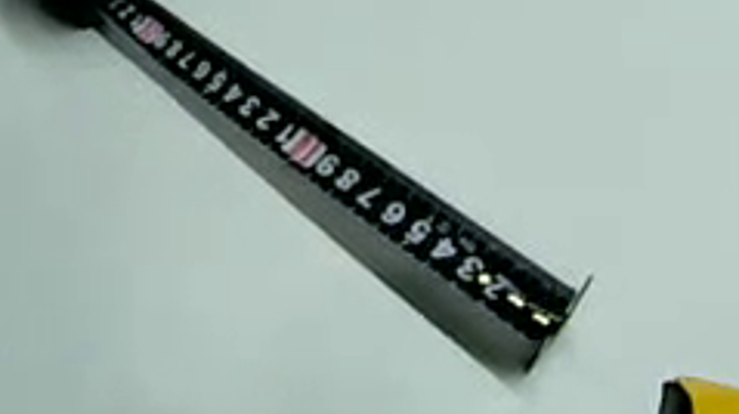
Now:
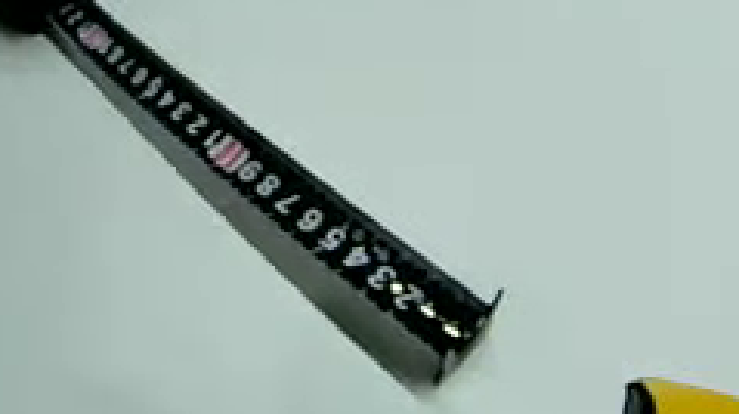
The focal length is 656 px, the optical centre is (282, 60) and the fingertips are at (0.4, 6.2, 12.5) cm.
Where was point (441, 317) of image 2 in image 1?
[530, 306]
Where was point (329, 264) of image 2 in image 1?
[417, 256]
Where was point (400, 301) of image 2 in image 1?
[489, 291]
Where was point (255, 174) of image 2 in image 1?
[333, 168]
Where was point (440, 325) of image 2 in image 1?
[530, 314]
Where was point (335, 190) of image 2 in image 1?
[418, 183]
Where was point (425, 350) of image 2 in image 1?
[518, 338]
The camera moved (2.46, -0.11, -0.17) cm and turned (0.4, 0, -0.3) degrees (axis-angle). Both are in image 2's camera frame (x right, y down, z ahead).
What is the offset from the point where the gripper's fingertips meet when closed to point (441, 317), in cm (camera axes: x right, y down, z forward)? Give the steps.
Same point in image 1: (530, 306)
Lens distortion: too large to triangulate
Depth by eye ~ 16.3 cm
Right of the camera ~ 4.3 cm
Down from the camera ~ 6.9 cm
Offset = (right, down, depth) - fingertips = (4.3, 6.9, 16.3) - (0.4, 6.2, 12.5) = (3.9, 0.7, 3.8) cm
Between the fingers? no
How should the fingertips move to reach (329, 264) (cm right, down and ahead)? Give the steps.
Same point in image 1: (417, 256)
Lens distortion: small
With the camera's turn undone = (417, 256) rotated by (-0.4, 0, 0.3) degrees = (416, 262)
Parallax in x = 416 - 329 = 87 px
Pixels from centre = 416 - 282 = 134 px
Depth = (focal length * move right - pixels from centre * move ahead) / parallax = (656 * 2.46 - 134 * (-0.17)) / 87 = (1613.76 - (-22.78)) / 87 = 1636.54 / 87 = 18.8 cm
Right of the camera ~ 1.4 cm
Down from the camera ~ 6.0 cm
Offset = (right, down, depth) - fingertips = (1.4, 6.0, 18.8) - (0.4, 6.2, 12.5) = (1.0, -0.2, 6.3) cm
Between the fingers? no
